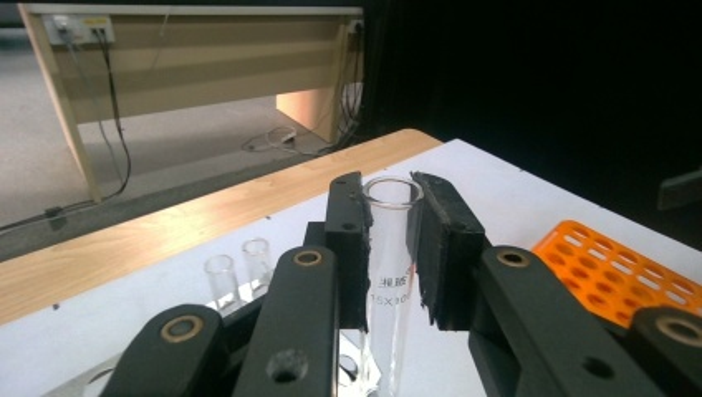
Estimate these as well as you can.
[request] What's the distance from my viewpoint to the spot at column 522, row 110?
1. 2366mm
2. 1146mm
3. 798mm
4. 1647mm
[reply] 2
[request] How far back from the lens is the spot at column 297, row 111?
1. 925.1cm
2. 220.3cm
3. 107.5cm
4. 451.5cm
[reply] 2
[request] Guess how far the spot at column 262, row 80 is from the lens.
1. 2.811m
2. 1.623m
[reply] 2
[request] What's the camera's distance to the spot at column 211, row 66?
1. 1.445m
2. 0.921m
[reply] 1
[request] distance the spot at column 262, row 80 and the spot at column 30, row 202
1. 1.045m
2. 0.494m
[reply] 1
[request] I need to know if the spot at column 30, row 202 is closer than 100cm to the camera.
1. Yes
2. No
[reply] 2
